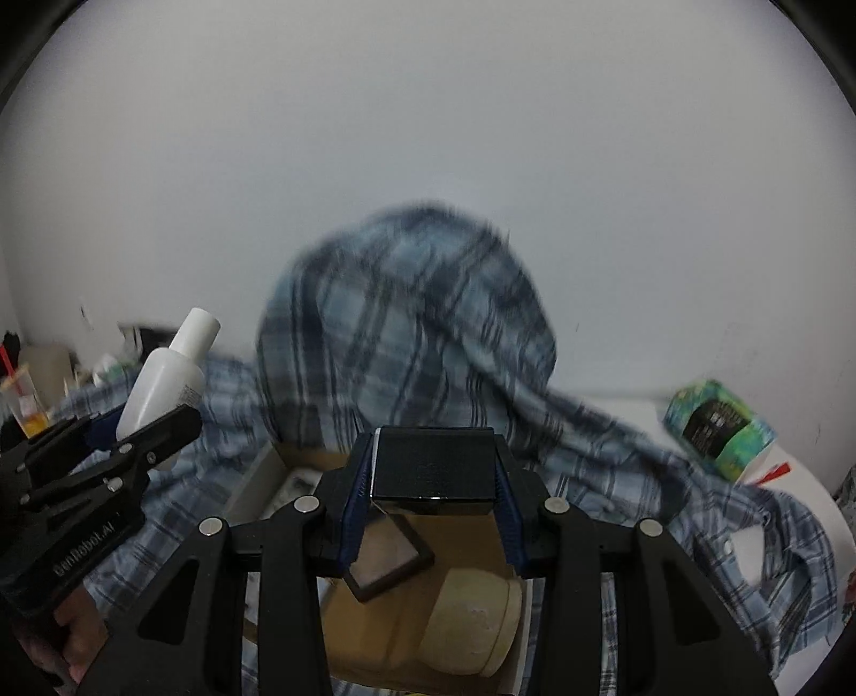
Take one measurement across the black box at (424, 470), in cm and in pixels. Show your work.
Actual size ≈ 3.8 cm
Endpoints: (371, 470), (494, 472)
Size in the image = sqrt((494 - 371)^2 + (472 - 470)^2) = 123 px
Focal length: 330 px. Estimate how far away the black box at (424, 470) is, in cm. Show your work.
Depth = focal length * actual size / size in the image = 330 * 3.8 / 123 = 10.2 cm
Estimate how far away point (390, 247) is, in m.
0.21
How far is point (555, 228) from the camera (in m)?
0.30
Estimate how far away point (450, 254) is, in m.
0.21
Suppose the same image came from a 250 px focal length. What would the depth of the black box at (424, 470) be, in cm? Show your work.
Depth = focal length * actual size / size in the image = 250 * 3.8 / 123 = 7.7 cm
